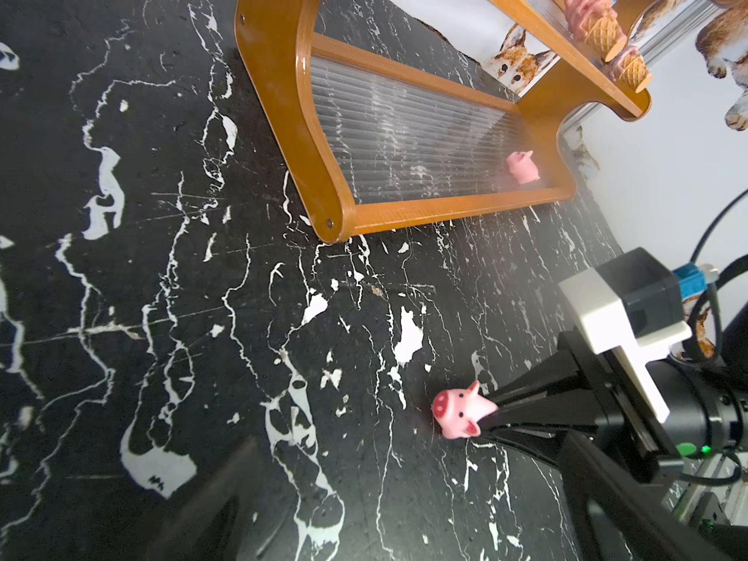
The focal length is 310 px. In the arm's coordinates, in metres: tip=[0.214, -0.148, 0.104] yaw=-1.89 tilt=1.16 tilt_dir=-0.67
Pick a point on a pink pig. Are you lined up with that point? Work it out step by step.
Pink pig: pixel (460, 407)
Spot straight below the gripper: (298, 466)
Gap right in the image ≈ 0.088 m
Gap up in the image ≈ 0.032 m
Image right, in the arm's axes = (cos(yaw), sin(yaw)) = (cos(-1.89), sin(-1.89)) = (-0.314, -0.949)
Image up, in the arm's axes = (-sin(yaw), cos(yaw)) = (0.949, -0.314)
Move = gap right · image right + gap up · image up = 0.088 · (-0.314, -0.949) + 0.032 · (0.949, -0.314) = (0.003, -0.094) m
New position = tip + move = (0.214, -0.148) + (0.003, -0.094) = (0.217, -0.242) m
Length of the move = √(0.003² + (-0.094)²) = 0.094 m
Lined up (within 0.02 m)? 0.094 ≥ 0.02, so no
